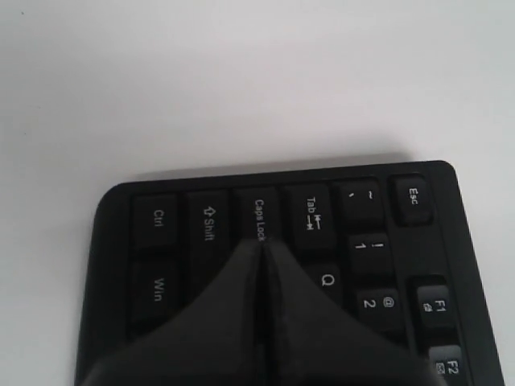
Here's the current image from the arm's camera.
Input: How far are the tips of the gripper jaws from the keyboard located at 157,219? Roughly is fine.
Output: 5 cm.
